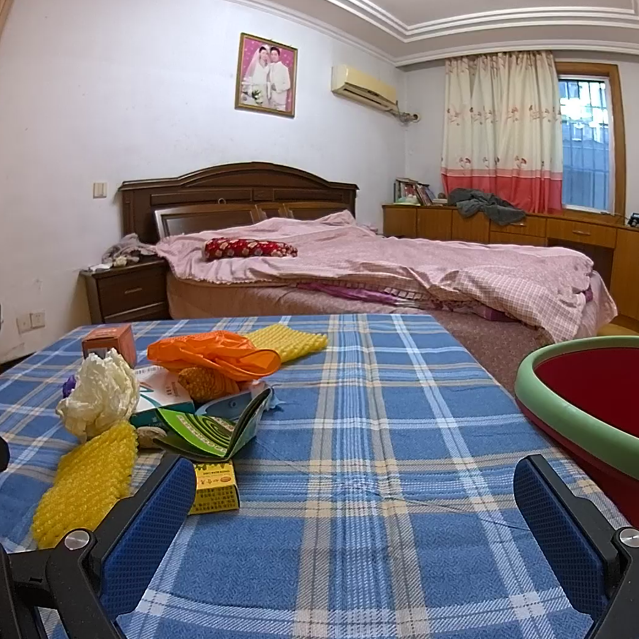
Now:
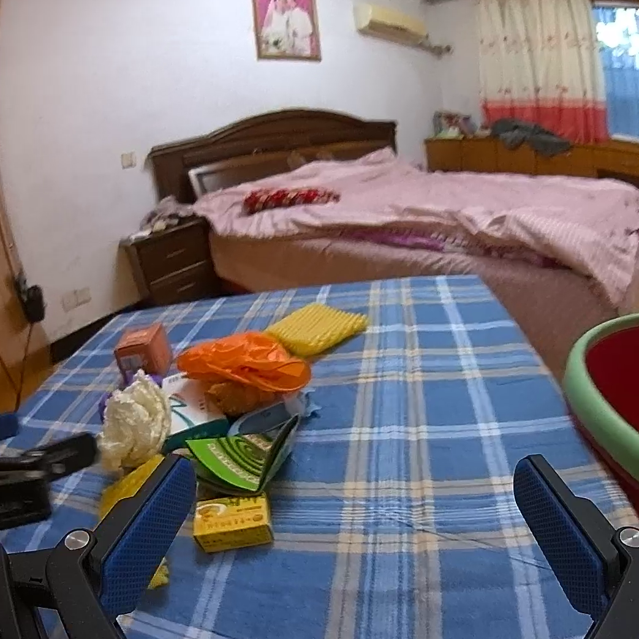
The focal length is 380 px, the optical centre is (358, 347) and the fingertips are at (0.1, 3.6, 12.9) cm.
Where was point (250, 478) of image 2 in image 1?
[217, 448]
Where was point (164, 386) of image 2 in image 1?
[132, 372]
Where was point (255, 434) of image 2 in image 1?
[220, 418]
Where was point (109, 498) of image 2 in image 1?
[68, 468]
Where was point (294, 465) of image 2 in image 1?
[258, 447]
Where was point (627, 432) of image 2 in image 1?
[579, 414]
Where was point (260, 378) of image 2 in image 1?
[231, 364]
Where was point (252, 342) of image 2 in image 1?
[223, 336]
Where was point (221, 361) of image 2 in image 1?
[193, 347]
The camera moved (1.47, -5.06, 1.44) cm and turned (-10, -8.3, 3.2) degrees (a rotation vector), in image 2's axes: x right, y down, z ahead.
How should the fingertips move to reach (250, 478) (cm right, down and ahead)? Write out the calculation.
In image 1: (217, 448)
Lens distortion: noticeable, but triangulation still works here
Without the rotation = (217, 448) rotated by (10, 8.3, -3.2) degrees = (284, 382)
Parallax in y = 382 − 478 = -96 px
Pixels from centre = 382 − 347 = 35 px
Depth = (focal length × move down − pixels from centre × move ahead) / parallax = (380 × (-5.06) − 35 × 1.44) / (-96) = (-1922.8 − 50.4) / (-96) = -1973.2 / (-96) = 20.6 cm
Right of the camera ≈ -6.3 cm
Down from the camera ≈ 7.6 cm
Offset = (right, down, depth) − fingertips = (-6.3, 7.6, 20.6) − (0.1, 3.6, 12.9) = (-6.4, 4.0, 7.7) cm
If I closed now, would that point be between the fingertips? no
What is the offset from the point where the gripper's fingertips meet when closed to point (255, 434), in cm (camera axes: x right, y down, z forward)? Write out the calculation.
In image 1: (220, 418)
Lens distortion: small
Without the rotation = (220, 418) rotated by (10, 8.3, -3.2) degrees = (284, 355)
Parallax in y = 355 − 434 = -79 px
Pixels from centre = 355 − 347 = 8 px
Depth = (focal length × move down − pixels from centre × move ahead) / parallax = (380 × (-5.06) − 8 × 1.44) / (-79) = (-1922.8 − 11.52) / (-79) = -1934.32 / (-79) = 24.5 cm
Right of the camera ≈ -6.9 cm
Down from the camera ≈ 5.8 cm
Offset = (right, down, depth) − fingertips = (-6.9, 5.8, 24.5) − (0.1, 3.6, 12.9) = (-7.0, 2.2, 11.6) cm
If I closed now, would that point be between the fingertips? no
